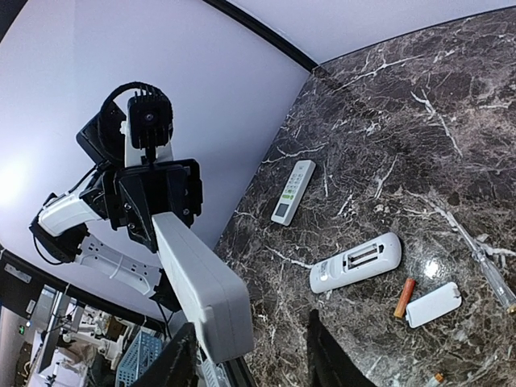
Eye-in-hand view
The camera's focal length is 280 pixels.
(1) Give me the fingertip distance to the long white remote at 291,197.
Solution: roughly 44.8 centimetres
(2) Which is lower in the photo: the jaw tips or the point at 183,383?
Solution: the point at 183,383
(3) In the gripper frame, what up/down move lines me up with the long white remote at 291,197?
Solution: 14.8 centimetres down
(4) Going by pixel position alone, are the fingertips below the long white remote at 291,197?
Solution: yes
